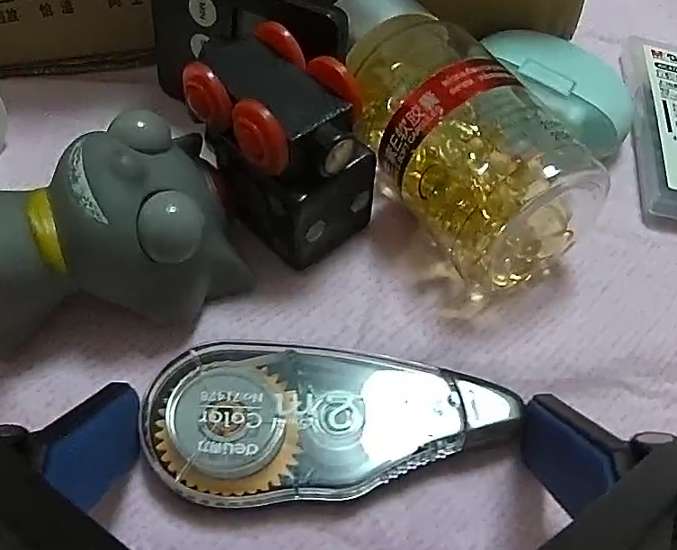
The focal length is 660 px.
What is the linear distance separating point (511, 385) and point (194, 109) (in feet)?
0.35

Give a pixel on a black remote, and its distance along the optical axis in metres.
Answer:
(249, 13), 0.176 metres

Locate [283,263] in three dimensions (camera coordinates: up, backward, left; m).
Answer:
(0.003, -0.181, 0.015)

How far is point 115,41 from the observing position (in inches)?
8.49

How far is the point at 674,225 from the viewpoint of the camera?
192 millimetres

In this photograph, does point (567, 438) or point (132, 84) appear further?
point (132, 84)

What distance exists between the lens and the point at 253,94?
0.509ft

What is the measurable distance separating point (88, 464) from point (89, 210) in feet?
0.19

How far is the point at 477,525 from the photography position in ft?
0.47

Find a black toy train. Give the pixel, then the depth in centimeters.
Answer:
[285,130], 14.9 centimeters

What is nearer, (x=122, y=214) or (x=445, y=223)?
(x=122, y=214)

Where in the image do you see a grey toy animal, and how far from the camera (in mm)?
[105, 220], 142 mm

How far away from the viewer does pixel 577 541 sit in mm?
67

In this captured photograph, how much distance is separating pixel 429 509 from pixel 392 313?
0.174 feet

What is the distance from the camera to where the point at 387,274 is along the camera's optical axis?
0.18m

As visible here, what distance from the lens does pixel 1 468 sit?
79mm

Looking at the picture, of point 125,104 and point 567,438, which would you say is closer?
point 567,438

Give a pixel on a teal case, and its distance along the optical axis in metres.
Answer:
(573,90), 0.194 metres

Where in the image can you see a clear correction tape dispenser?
(321,431)

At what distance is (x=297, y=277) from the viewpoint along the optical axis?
7.02 inches

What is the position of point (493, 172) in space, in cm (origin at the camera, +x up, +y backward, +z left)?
(2.4, -15.5, -3.7)

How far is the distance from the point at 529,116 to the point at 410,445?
0.275 feet
